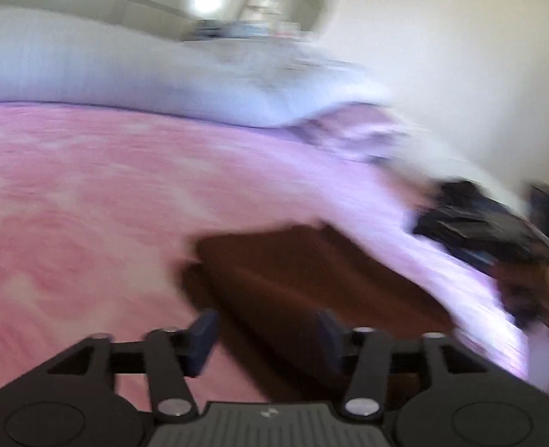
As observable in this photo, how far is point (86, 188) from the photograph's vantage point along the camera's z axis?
0.305 m

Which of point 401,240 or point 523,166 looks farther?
point 523,166

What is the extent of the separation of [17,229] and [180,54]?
0.562 metres

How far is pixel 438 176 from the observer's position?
1.151 metres

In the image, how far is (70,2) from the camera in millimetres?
935

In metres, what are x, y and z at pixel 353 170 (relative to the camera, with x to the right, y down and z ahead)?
(0.242, -0.162, 0.953)

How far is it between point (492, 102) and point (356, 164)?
80.7 cm

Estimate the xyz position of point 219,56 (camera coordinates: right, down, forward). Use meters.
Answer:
(-0.172, -0.532, 0.911)

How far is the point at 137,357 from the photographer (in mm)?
84

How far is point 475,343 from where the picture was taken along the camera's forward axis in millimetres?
407

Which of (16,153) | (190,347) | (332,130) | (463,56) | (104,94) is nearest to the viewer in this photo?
(190,347)

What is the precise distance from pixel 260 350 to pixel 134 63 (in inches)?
20.10

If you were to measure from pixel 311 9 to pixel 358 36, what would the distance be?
0.363m

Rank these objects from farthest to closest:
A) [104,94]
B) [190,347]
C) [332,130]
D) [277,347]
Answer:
[332,130], [104,94], [277,347], [190,347]

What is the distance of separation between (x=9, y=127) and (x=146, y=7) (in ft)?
4.377

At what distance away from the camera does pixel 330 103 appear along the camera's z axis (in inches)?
36.14

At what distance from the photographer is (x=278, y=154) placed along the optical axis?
0.721 m

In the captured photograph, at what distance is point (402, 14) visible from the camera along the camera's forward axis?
1.288 meters

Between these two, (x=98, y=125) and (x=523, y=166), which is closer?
(x=98, y=125)

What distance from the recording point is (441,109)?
1.280 m

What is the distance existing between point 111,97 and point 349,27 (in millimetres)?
1469

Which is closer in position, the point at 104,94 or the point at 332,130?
the point at 104,94

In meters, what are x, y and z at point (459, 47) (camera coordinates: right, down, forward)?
(0.884, -0.849, 1.166)
